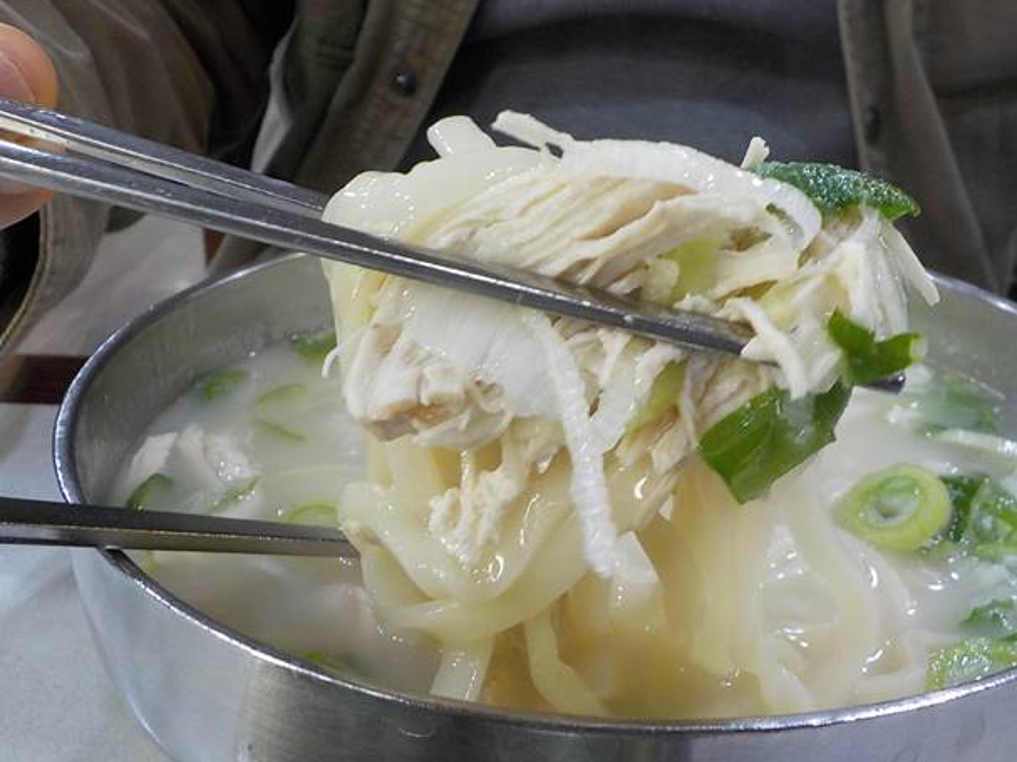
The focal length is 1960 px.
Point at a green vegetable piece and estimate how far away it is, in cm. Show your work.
Position in the image: (841, 188)
Opposite edges: (754, 166), (918, 208)
Size in pixels = √((918 − 754)² + (208 − 166)²) = 169 px
Actual size ≈ 2.6 cm
Distance from the camera = focal length × actual size ÷ size in pixels = 1960 × 2.6 ÷ 169 = 30.2 cm
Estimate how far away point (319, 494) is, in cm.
38.3
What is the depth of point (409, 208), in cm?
29.6
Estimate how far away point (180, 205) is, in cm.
26.8
